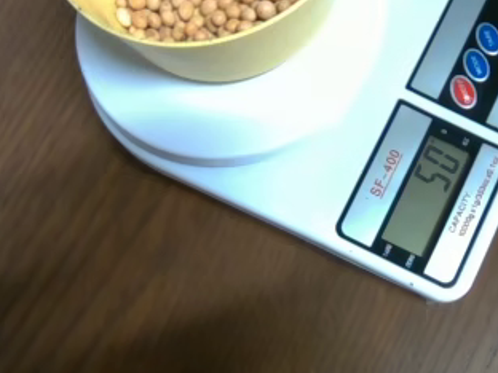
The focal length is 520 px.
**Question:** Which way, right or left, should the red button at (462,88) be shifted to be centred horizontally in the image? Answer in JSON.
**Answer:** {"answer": "left"}

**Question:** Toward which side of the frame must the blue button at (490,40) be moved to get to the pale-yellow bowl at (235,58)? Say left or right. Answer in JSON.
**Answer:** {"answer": "left"}

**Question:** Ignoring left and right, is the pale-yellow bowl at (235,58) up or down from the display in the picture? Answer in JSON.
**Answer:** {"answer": "up"}

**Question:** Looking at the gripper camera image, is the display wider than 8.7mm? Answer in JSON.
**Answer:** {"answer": true}

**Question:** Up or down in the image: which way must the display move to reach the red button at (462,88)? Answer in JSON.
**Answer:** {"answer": "up"}

